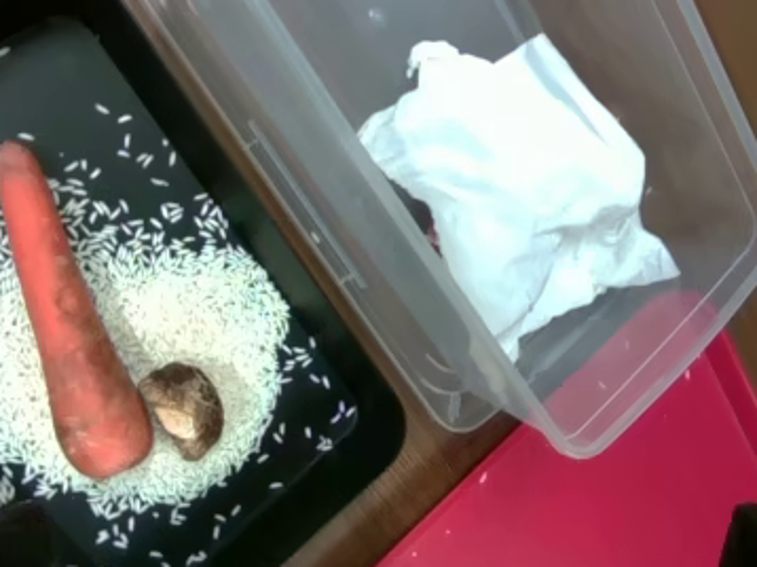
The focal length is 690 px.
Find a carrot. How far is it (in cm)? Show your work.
Location: (100, 411)
Opposite edges: (8, 142), (119, 473)
Size in pixels = √((119 − 8)² + (473 − 142)²) = 349 px
Real size ≈ 14.6 cm
Distance = focal length × real size / size in pixels = 690 × 14.6 / 349 = 28.9 cm
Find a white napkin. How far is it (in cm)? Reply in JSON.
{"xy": [500, 142], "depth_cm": 34.9}
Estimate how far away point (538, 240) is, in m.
0.354
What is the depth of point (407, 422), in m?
0.354
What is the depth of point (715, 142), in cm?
35.9
